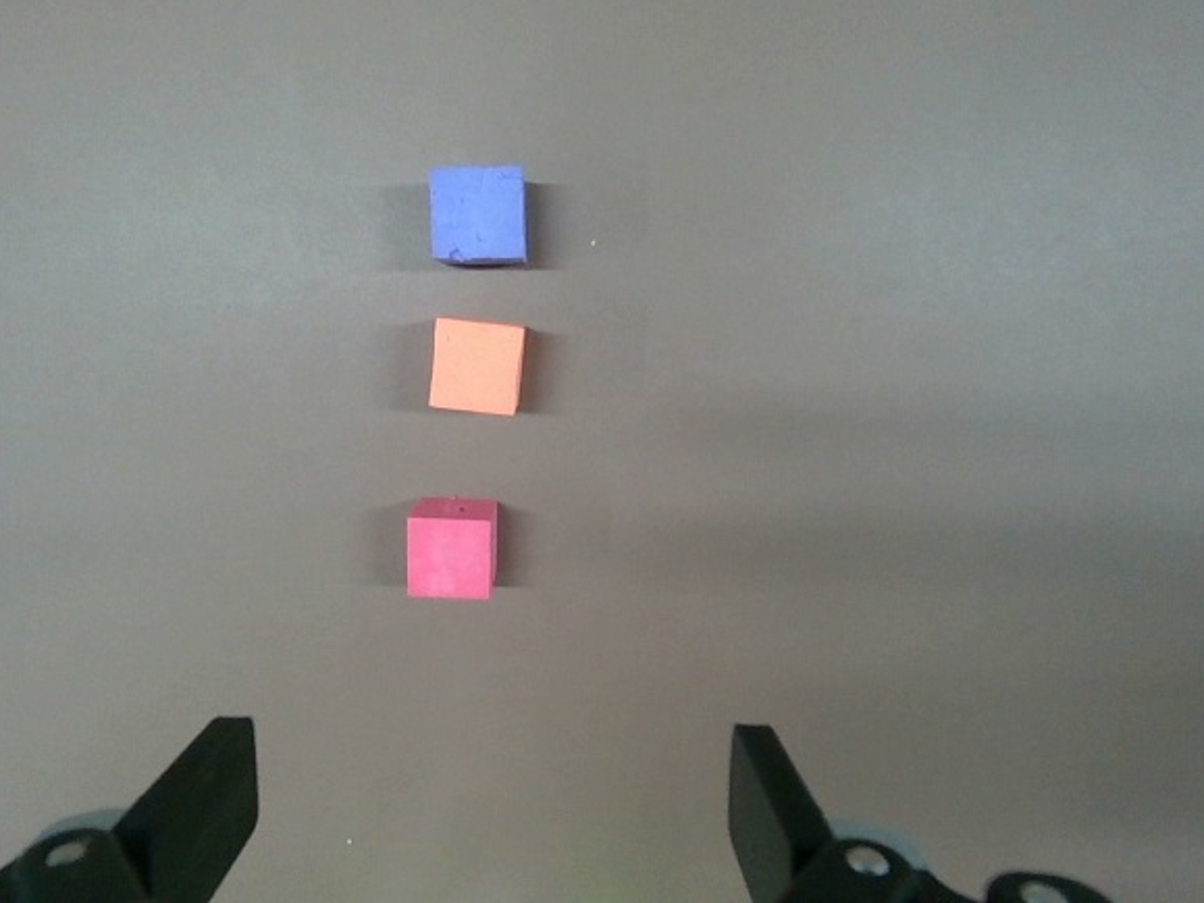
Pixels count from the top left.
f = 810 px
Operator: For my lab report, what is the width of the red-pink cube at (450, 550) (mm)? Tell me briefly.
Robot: Roughly 65 millimeters.
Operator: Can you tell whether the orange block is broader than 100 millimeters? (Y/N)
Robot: N
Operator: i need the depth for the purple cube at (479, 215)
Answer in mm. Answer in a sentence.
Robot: It's 534 millimeters away.
